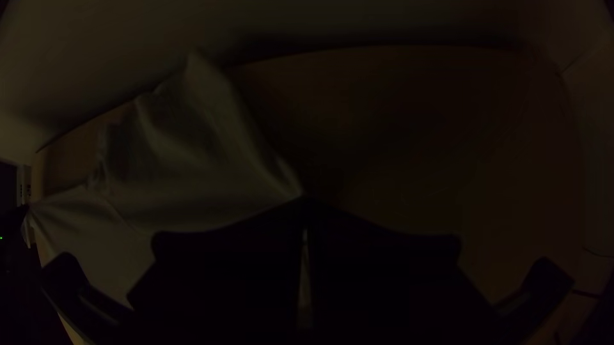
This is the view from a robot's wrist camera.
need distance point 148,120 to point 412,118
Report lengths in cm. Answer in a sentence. I'd say 18.9 cm.
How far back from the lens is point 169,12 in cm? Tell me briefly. Somewhere near 12.7 cm.
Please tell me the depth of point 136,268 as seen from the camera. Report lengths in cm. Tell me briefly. About 11.4 cm from the camera.
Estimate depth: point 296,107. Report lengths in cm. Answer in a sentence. The depth is 14.5 cm.
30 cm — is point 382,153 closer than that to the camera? yes
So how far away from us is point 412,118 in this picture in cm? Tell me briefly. Roughly 13.5 cm.
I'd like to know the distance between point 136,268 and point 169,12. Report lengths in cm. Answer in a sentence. The distance is about 20.7 cm.
